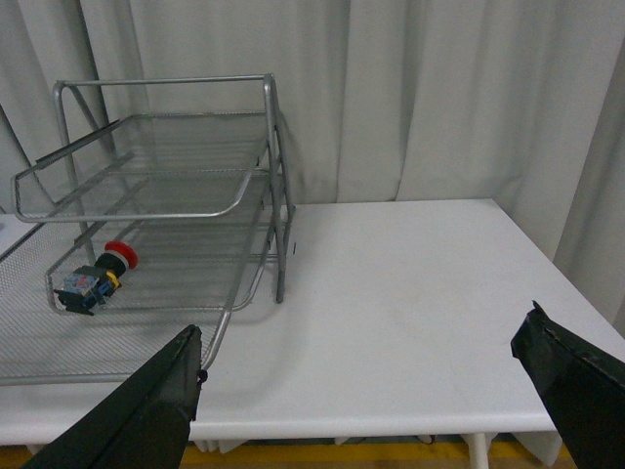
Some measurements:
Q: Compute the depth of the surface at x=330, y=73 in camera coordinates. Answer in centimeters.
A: Depth: 61.8 cm.
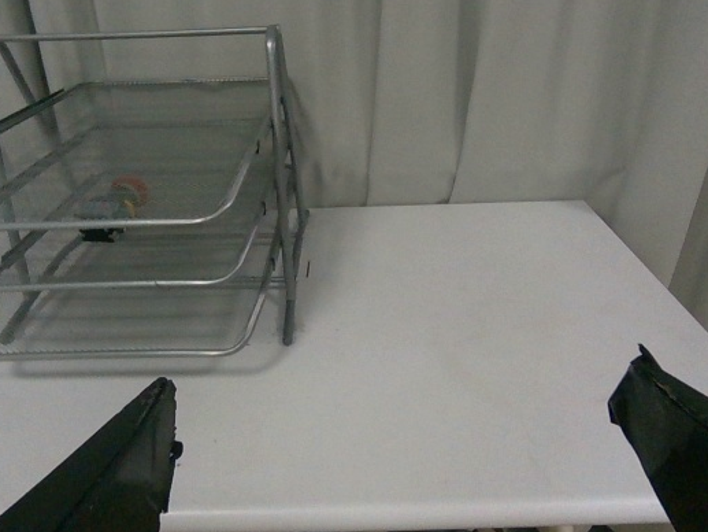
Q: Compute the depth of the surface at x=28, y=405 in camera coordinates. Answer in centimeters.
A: Depth: 45.1 cm.
